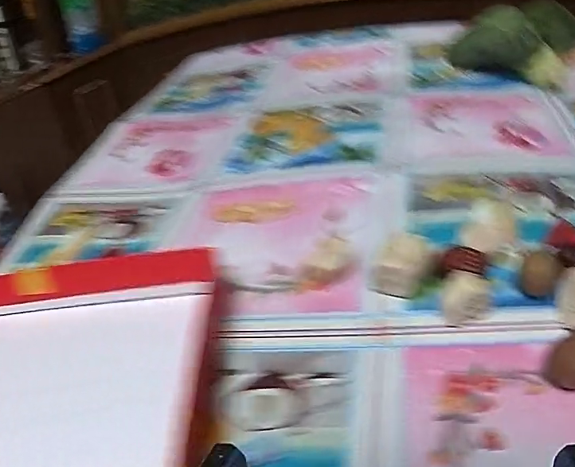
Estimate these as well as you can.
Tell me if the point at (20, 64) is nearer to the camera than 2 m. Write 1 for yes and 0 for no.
1

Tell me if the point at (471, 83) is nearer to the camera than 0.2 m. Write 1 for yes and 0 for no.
0

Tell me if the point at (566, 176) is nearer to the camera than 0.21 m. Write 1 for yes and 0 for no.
0

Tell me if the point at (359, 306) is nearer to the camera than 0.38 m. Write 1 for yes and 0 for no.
1

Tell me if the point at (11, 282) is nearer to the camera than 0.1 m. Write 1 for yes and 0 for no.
0

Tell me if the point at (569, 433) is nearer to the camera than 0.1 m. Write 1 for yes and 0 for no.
0

